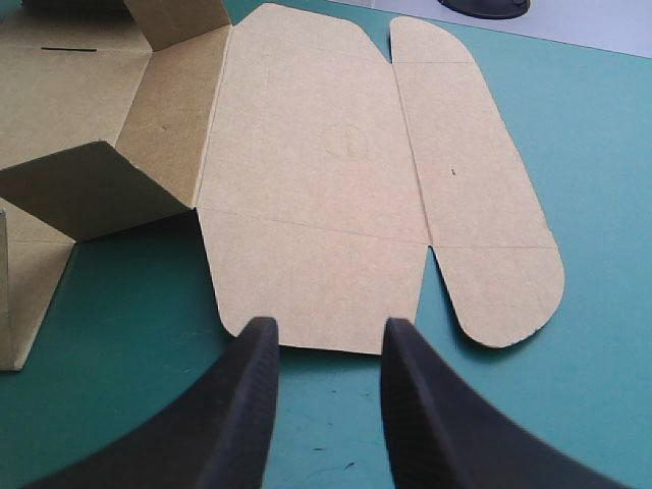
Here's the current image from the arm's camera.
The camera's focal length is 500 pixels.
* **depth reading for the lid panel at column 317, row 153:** 44.7 centimeters.
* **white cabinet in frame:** Nope.
